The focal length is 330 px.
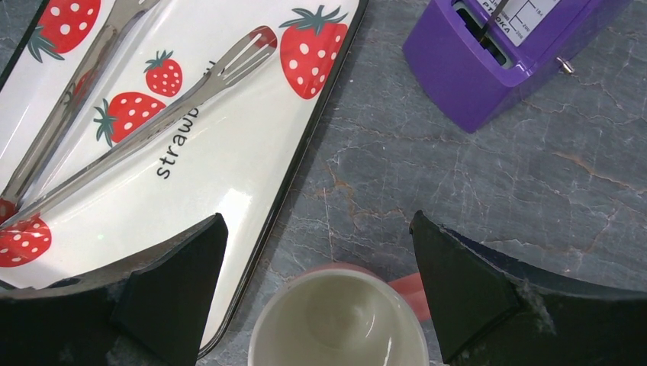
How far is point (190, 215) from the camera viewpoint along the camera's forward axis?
0.262 m

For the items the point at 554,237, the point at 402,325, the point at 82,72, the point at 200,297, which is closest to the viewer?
the point at 200,297

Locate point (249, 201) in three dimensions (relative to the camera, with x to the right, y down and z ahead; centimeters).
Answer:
(-5.7, 1.4, 26.0)

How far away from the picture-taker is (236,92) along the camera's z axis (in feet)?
0.903

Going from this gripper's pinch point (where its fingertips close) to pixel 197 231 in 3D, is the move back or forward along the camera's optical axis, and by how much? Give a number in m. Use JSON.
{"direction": "back", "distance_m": 0.032}

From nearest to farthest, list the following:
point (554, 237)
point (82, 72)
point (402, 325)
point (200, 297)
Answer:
point (200, 297) < point (402, 325) < point (554, 237) < point (82, 72)

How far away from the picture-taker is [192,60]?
283mm

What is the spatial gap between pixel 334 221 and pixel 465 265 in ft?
0.543

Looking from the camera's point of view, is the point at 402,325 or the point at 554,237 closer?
the point at 402,325

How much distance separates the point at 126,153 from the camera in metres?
0.270

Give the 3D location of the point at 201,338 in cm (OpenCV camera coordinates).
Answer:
(-4.4, 5.6, 11.9)

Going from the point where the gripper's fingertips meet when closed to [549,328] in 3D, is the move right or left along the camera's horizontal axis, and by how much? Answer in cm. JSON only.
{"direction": "right", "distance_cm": 4.4}

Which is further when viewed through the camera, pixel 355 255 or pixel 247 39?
pixel 247 39

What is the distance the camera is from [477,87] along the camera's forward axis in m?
0.218

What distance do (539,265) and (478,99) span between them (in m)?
0.132

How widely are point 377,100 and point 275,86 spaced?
8.5 centimetres

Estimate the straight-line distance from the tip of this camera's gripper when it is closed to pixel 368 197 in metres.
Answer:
0.116

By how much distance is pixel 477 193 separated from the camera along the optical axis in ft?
0.833

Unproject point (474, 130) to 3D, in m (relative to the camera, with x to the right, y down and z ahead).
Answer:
(0.120, -0.042, 0.257)

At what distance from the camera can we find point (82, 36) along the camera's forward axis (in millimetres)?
293

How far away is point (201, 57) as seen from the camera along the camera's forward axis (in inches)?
11.12

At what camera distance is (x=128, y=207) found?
0.266 m

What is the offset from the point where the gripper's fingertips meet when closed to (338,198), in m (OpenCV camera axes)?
(0.015, -0.005, 0.110)

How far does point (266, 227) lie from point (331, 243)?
0.052m

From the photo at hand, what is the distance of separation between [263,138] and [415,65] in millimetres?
135

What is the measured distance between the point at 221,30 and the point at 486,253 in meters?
0.278
